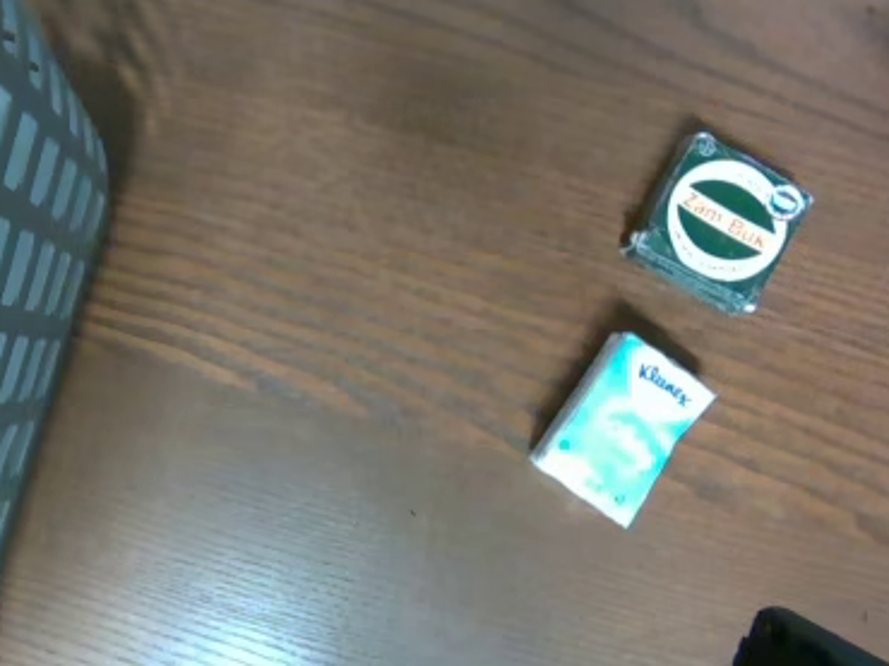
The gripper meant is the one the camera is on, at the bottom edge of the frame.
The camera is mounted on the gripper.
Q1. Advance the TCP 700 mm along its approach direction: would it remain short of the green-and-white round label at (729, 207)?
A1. no

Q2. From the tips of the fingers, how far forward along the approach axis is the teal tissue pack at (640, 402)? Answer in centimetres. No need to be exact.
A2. 24 cm

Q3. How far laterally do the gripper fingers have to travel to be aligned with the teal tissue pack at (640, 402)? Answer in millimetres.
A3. 127 mm to the right

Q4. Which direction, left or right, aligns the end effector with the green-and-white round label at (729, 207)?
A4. right

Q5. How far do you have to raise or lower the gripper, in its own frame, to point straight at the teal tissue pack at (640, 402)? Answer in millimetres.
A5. 90 mm down

